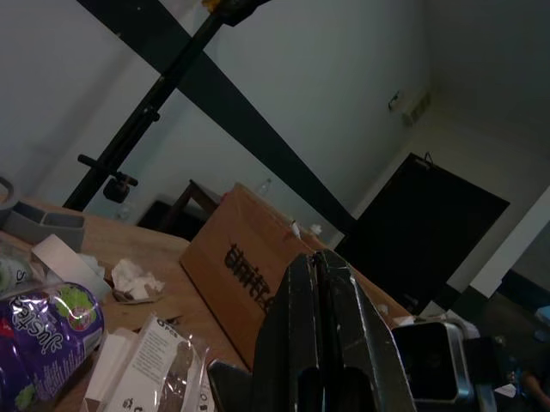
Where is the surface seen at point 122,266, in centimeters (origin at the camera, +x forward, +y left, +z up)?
(43.5, 20.0, -7.9)

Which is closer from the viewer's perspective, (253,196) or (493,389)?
(493,389)

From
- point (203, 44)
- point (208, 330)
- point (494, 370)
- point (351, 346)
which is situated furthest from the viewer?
point (203, 44)

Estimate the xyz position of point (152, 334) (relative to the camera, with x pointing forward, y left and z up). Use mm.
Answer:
(323, 120, -123)

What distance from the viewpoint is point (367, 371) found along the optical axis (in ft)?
0.205

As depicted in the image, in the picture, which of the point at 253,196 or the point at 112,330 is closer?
the point at 112,330

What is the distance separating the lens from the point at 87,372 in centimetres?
27.9

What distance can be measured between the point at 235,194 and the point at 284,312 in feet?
1.787

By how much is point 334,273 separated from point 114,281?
0.394m

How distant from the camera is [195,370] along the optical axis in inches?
13.51

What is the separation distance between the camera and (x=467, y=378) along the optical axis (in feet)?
0.605

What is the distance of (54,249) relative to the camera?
31.4 cm

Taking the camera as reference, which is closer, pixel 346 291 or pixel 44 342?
pixel 346 291

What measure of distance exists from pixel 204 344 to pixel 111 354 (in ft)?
0.593

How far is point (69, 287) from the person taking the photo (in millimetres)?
266

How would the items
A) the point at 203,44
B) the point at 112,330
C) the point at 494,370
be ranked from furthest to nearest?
the point at 203,44, the point at 112,330, the point at 494,370

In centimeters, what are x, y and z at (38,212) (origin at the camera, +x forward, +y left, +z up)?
(40.5, 28.8, -1.0)

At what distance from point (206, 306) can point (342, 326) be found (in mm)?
509

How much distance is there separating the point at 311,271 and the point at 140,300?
37.4cm

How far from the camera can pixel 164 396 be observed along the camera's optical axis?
11.11 inches

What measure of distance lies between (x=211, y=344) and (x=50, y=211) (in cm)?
26.4

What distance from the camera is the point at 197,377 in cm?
33.8

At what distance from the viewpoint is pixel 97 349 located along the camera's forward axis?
0.297 meters
